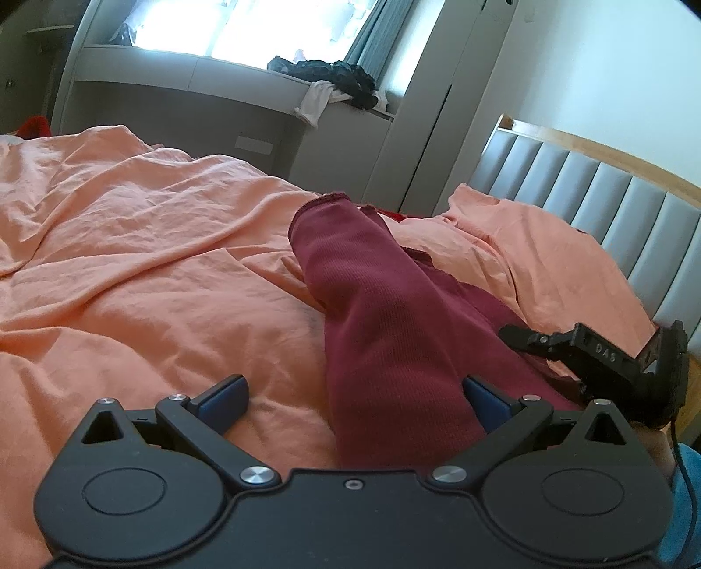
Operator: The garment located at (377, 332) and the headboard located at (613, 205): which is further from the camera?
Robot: headboard
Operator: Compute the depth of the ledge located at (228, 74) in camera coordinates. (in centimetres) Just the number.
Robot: 117.0
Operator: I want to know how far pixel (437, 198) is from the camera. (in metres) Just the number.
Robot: 1.995
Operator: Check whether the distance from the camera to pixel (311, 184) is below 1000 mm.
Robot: Nope
